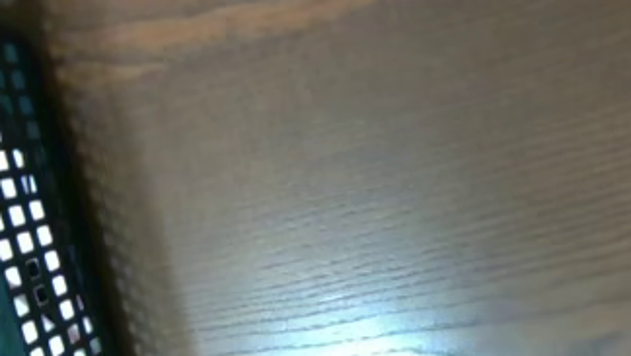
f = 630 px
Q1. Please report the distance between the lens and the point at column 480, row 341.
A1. About 31.2 cm

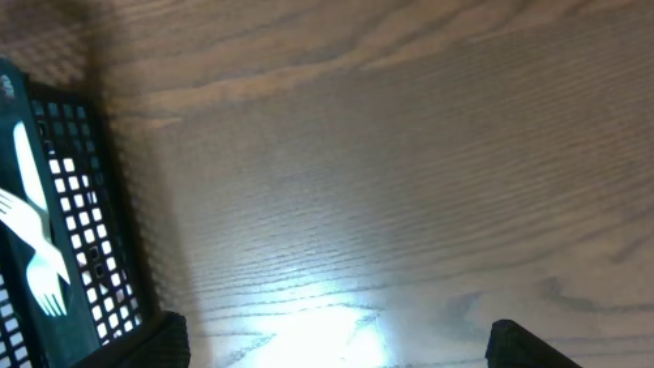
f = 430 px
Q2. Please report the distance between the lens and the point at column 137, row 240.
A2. About 34.0 cm

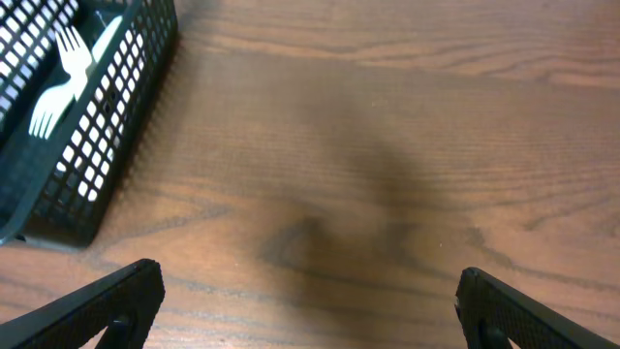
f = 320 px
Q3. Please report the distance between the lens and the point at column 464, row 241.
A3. About 26.5 cm

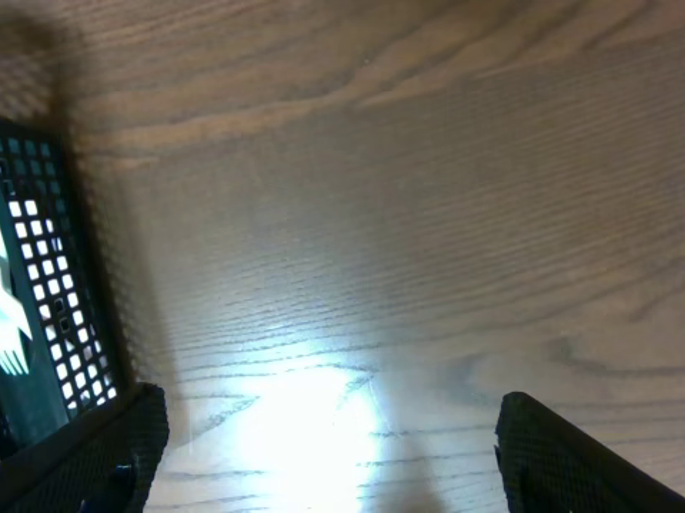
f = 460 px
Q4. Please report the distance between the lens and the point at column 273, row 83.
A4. About 30.0 cm

